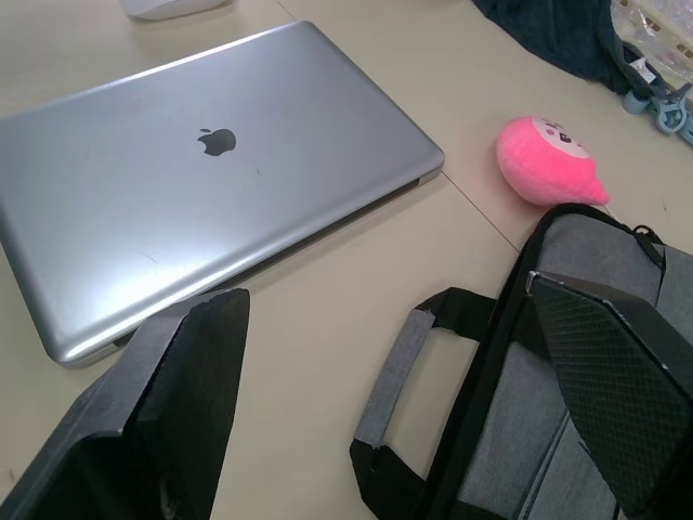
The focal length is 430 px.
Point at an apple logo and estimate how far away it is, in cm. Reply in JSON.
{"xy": [218, 141], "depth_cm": 35.8}
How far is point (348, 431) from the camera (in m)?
0.276
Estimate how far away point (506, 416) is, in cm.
26.7
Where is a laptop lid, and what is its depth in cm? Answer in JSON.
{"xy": [149, 184], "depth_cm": 32.9}
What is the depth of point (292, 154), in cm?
35.9
